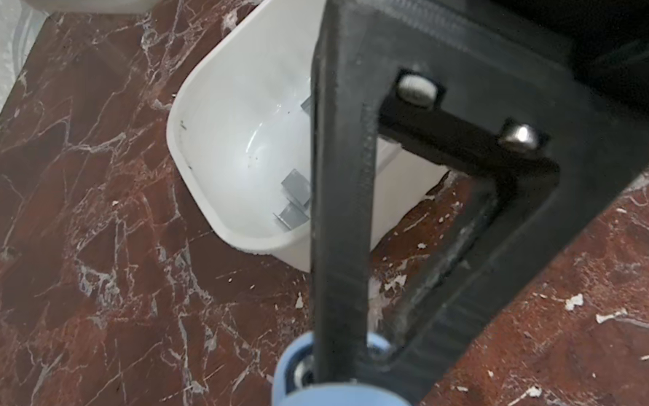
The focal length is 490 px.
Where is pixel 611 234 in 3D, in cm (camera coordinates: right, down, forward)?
(13.3, 1.3, 22.2)

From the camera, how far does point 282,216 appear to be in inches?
12.42

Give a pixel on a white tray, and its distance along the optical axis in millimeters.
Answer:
(195,149), 307 millimeters

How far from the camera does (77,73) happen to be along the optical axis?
1.807ft

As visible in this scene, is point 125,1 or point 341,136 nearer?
point 341,136

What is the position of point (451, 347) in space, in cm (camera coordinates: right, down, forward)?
(2.5, 2.6, 9.8)

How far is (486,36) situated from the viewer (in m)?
0.09

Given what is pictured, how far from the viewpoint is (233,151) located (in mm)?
342

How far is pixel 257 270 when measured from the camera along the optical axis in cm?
31.0

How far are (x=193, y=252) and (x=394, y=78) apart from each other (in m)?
0.28

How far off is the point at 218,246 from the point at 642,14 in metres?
0.29

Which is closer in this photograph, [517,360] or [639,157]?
[639,157]

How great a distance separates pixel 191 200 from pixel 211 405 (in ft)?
0.46

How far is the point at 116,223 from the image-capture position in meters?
0.40

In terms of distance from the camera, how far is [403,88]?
0.290 feet

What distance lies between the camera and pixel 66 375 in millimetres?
345

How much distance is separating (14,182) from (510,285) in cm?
52.9

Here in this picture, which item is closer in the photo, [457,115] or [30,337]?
[457,115]

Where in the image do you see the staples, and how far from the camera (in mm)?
(292,204), 316 mm
